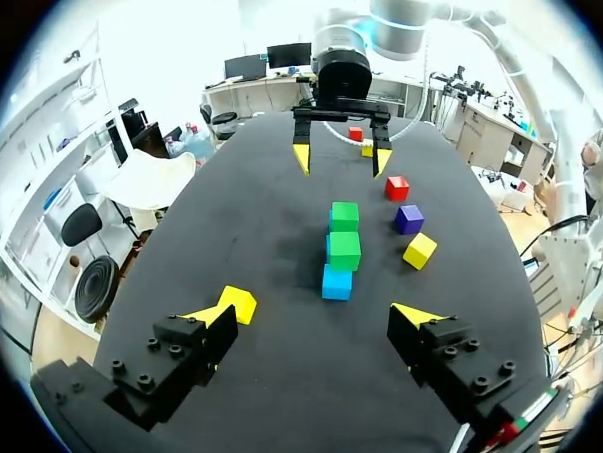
[request] What's the depth of the spot at 220,238 in this frame?
[reply] 12 in
[request] closer to camera: the spot at 285,145 or the spot at 339,102?
[reply] The spot at 339,102
[request] What is the true 3D distance from the spot at 404,287 to the spot at 461,112?
[reply] 91 in
